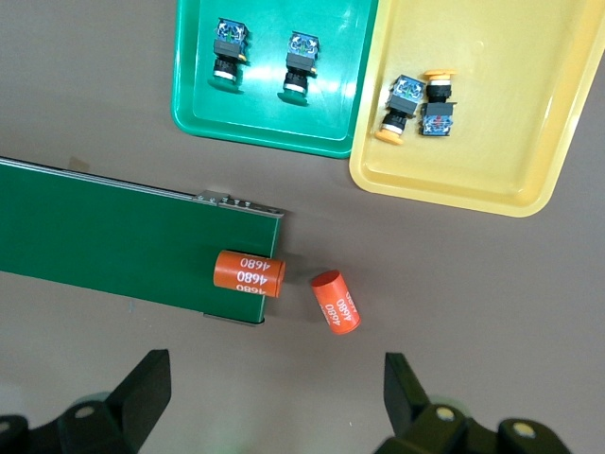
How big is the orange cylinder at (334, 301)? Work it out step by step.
Physical size ≈ 8.8 cm
Edges: (323, 274), (348, 331)
Size in pixels = √((348 − 323)² + (331 − 274)²) = 62 px
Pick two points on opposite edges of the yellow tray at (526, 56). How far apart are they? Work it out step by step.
Physical size ≈ 26.4 cm
Edges: (366, 75), (580, 112)
Size in pixels = √((580 − 366)² + (112 − 75)²) = 217 px
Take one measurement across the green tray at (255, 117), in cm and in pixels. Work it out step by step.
Physical size ≈ 24.0 cm
Edges: (174, 68), (363, 79)
Size in pixels = √((363 − 174)² + (79 − 68)²) = 189 px
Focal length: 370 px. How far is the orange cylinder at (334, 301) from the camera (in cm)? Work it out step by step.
Distance = focal length × physical size / size in pixels = 370 × 8.8 / 62 = 52.5 cm
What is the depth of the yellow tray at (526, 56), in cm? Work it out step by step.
Distance = focal length × physical size / size in pixels = 370 × 26.4 / 217 = 45.0 cm
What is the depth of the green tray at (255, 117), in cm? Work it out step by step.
Distance = focal length × physical size / size in pixels = 370 × 24.0 / 189 = 47.0 cm
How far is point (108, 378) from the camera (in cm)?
62.1
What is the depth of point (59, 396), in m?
0.64
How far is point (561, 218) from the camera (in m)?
0.50
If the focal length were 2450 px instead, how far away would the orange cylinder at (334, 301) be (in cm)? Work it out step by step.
Distance = focal length × physical size / size in pixels = 2450 × 8.8 / 62 = 347.7 cm
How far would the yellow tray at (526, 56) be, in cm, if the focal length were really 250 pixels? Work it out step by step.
Distance = focal length × physical size / size in pixels = 250 × 26.4 / 217 = 30.4 cm
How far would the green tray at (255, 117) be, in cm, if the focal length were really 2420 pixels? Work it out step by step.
Distance = focal length × physical size / size in pixels = 2420 × 24.0 / 189 = 307.3 cm
